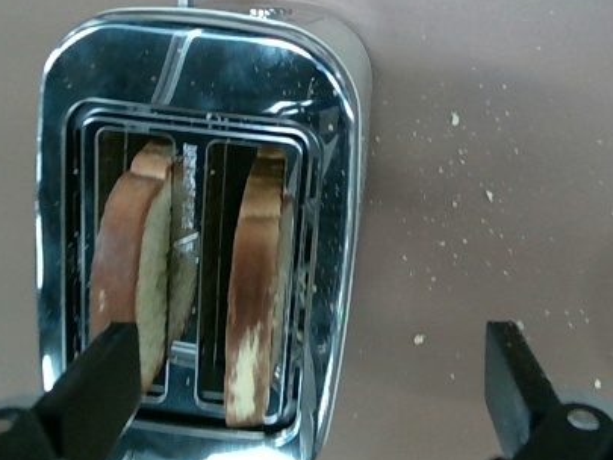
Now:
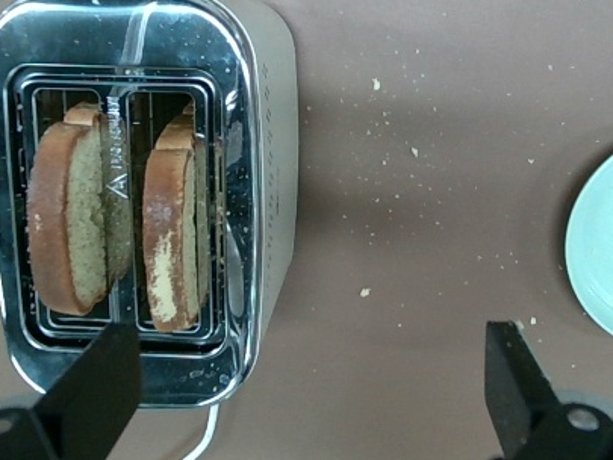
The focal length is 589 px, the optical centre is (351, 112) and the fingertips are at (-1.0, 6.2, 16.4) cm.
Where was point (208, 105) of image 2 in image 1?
[301, 162]
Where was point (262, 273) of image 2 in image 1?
[341, 348]
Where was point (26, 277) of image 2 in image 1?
[72, 336]
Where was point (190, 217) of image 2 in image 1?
[276, 299]
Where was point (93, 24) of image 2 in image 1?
[174, 60]
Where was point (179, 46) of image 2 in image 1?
[275, 94]
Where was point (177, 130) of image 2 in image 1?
[262, 188]
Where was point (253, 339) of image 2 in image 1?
[325, 420]
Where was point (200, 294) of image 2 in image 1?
[273, 374]
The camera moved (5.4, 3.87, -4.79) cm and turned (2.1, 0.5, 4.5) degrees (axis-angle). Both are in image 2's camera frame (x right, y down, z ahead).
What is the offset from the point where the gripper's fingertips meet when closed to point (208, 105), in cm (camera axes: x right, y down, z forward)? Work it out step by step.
Same point in image 1: (301, 162)
Lens distortion: small
With the camera's turn undone = (301, 162) rotated by (-2.1, -0.5, -4.5) degrees = (301, 188)
Shift in x = 301 - 208 = 93 px
Pixels from centre = 301 - 351 = -50 px
Depth = (focal length × move right - pixels from centre × move ahead) / shift = (589 × 5.4 - (-50) × (-4.79)) / 93 = (3180.6 - 239.5) / 93 = 2941.1 / 93 = 31.6 cm
Right of the camera = (x - centre x) × depth / focal length = (208 - 351) × 31.6 / 589 = -7.7 cm
Down from the camera = (y - centre y) × depth / focal length = (105 - 112) × 31.6 / 589 = -0.4 cm
From the fingertips = (right, down, depth) - fingertips = (-7.7, -0.4, 31.6) - (-1.0, 6.2, 16.4) = (-6.7, -6.6, 15.2) cm
Between the fingers? no
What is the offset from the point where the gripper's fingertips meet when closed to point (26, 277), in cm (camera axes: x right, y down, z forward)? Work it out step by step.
Same point in image 1: (72, 336)
Lens distortion: small
With the camera's turn undone = (72, 336) rotated by (-2.1, -0.5, -4.5) degrees = (81, 384)
Shift in y = 384 - 277 = 107 px
Pixels from centre = 384 - 112 = 272 px
Depth = (focal length × move down - pixels from centre × move ahead) / shift = (589 × 3.87 - 272 × (-4.79)) / 107 = (2279.43 - (-1302.88)) / 107 = 3582.31 / 107 = 33.5 cm
Right of the camera ≈ -18.7 cm
Down from the camera ≈ 9.5 cm
From the fingertips = (right, down, depth) - fingertips = (-18.7, 9.5, 33.5) - (-1.0, 6.2, 16.4) = (-17.7, 3.3, 17.1) cm
Between the fingers? no
